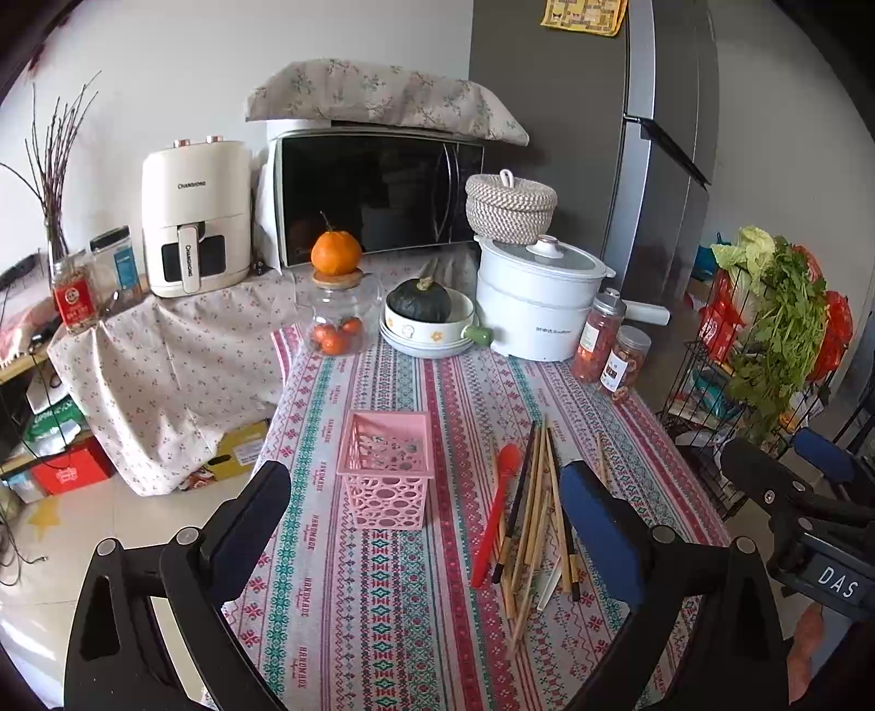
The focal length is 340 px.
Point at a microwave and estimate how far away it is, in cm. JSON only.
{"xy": [390, 186], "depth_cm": 59.7}
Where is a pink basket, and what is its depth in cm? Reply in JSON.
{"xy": [387, 455], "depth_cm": 34.0}
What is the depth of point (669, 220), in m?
0.707
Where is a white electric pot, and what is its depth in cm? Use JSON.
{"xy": [536, 292], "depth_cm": 49.7}
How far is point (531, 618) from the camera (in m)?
0.235
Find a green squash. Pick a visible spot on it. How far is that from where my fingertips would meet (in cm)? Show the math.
Where the fingertips would meet: at (426, 457), depth: about 13.1 cm
Green squash: at (417, 299), depth: about 53.2 cm
Forward = object depth - fingertip depth = 53.2 - 13.1 = 40.1 cm
Right of the fingertips: about -1.6 cm
Down from the fingertips: about -14.7 cm
Total distance = sqrt(forward^2 + right^2 + down^2) = sqrt(40.1^2 + (-1.6)^2 + (-14.7)^2) = 42.7 cm
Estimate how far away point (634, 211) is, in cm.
57.8
